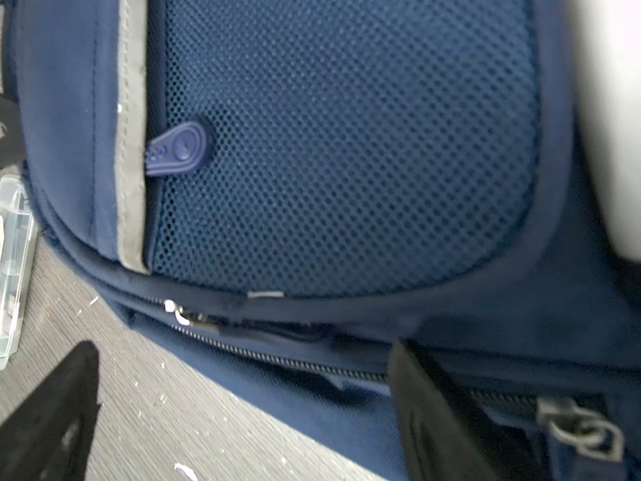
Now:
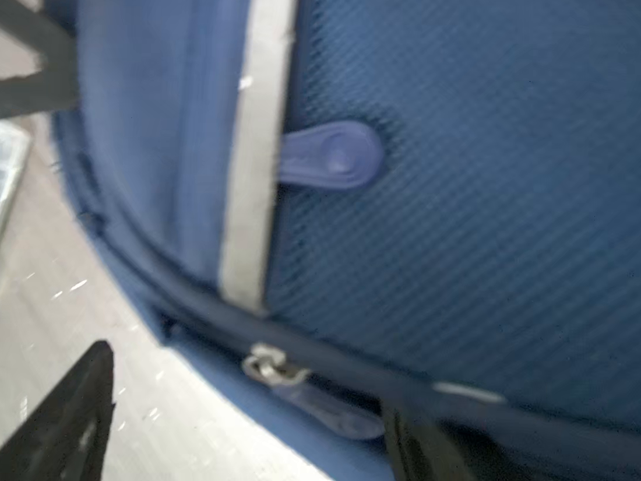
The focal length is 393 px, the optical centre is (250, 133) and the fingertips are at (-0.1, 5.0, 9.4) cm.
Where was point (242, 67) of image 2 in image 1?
[118, 97]
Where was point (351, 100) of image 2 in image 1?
[193, 106]
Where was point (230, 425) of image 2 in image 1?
[219, 397]
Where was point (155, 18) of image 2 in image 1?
[67, 77]
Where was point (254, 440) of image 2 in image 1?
[240, 406]
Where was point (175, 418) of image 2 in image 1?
[178, 399]
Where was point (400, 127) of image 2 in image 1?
[220, 118]
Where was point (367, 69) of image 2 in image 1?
[200, 80]
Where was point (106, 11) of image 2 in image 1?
[33, 79]
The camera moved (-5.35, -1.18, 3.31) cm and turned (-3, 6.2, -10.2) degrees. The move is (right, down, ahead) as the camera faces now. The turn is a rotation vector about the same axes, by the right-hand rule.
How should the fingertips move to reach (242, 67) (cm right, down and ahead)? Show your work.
Match in image 1: (118, 97)
Lens distortion: small
Without the rotation = (118, 97) rotated by (3, -6.2, 10.2) degrees = (79, 46)
Parallax in x = 79 - 242 = -163 px
Pixels from centre = 79 - 250 = -171 px
Depth = (focal length * move right - pixels from centre * move ahead) / parallax = (393 * (-5.35) - (-171) * 3.31) / (-163) = (-2102.55 - (-566.01)) / (-163) = -1536.54 / (-163) = 9.4 cm
Right of the camera = (x - centre x) * depth / focal length = (242 - 250) * 9.4 / 393 = -0.2 cm
Down from the camera = (y - centre y) * depth / focal length = (67 - 133) * 9.4 / 393 = -1.6 cm
Offset = (right, down, depth) - fingertips = (-0.2, -1.6, 9.4) - (-0.1, 5.0, 9.4) = (-0.1, -6.6, 0.0) cm
Between the fingers? no
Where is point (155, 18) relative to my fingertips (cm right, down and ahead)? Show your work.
Match in image 1: (67, 77)
Lens distortion: small
Without the rotation = (67, 77) rotated by (3, -6.2, 10.2) degrees = (26, 14)
Parallax in x = 26 - 155 = -129 px
Pixels from centre = 26 - 250 = -224 px
Depth = (focal length * move right - pixels from centre * move ahead) / parallax = (393 * (-5.35) - (-224) * 3.31) / (-129) = (-2102.55 - (-741.44)) / (-129) = -1361.11 / (-129) = 10.6 cm
Right of the camera ~ -2.5 cm
Down from the camera ~ -2.9 cm
Offset = (right, down, depth) - fingertips = (-2.5, -2.9, 10.6) - (-0.1, 5.0, 9.4) = (-2.4, -7.9, 1.2) cm
Between the fingers? no
